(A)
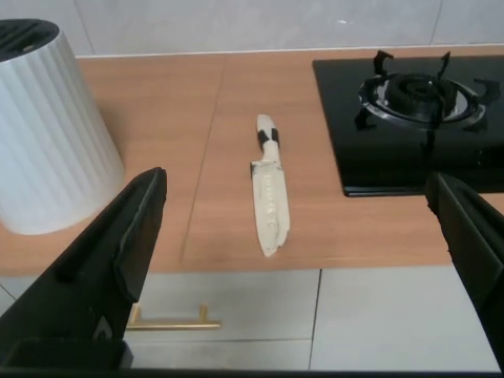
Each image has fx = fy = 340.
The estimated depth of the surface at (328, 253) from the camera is 14.9 inches.
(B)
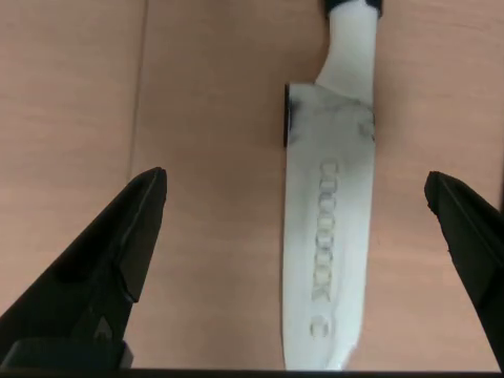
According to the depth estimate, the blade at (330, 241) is 7.3 inches from the camera.
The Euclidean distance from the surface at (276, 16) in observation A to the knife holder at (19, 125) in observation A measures 24.5 inches.
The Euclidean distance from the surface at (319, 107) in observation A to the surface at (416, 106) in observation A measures 6.2 inches.
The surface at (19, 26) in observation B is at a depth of 7.5 inches.
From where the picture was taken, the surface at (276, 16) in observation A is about 31.0 inches away.
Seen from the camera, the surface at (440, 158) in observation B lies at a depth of 7.7 inches.
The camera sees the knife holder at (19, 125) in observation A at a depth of 13.6 inches.
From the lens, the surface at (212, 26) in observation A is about 31.6 inches away.
